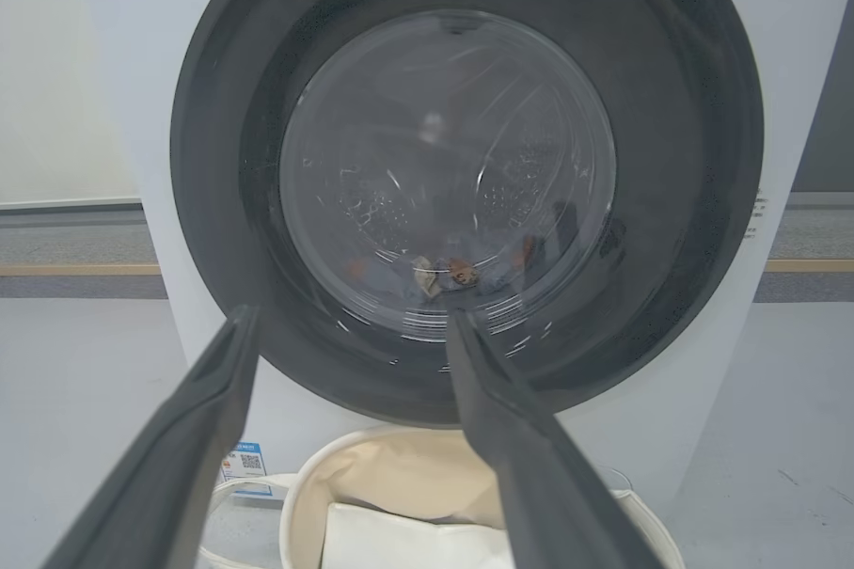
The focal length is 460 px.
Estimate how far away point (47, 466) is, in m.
0.812
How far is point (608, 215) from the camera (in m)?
0.412
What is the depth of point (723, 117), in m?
0.328
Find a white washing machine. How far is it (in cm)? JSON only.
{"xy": [486, 128], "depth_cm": 41.5}
